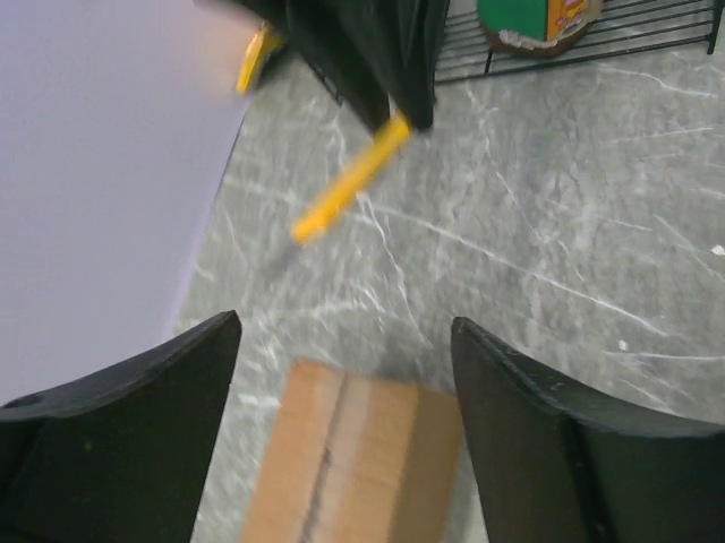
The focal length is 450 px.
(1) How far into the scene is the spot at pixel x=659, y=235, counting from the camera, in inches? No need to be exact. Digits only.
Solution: 15
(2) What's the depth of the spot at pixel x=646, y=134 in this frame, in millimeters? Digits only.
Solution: 414
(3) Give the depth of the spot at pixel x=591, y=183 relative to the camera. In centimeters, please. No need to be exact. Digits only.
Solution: 42
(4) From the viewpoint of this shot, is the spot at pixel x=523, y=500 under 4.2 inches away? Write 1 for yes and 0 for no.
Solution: 1
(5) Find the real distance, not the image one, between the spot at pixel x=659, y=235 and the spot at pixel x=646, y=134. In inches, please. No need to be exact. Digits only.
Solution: 4
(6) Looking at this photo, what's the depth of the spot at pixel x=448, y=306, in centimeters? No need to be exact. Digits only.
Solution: 45
